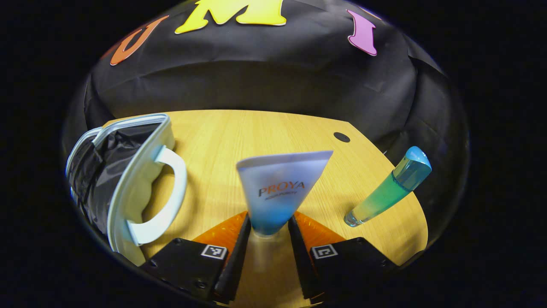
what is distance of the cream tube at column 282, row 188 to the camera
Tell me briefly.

The camera is 2.9 in from the cream tube at column 282, row 188.

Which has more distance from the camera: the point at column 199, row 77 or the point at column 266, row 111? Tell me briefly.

the point at column 266, row 111

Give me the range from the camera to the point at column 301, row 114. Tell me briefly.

I'd estimate 17.5 in.

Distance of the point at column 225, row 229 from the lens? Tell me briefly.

Somewhere near 3.8 in.

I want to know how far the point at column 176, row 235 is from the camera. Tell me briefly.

Estimated at 4.1 in.

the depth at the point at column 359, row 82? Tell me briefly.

I'd say 13.6 in.

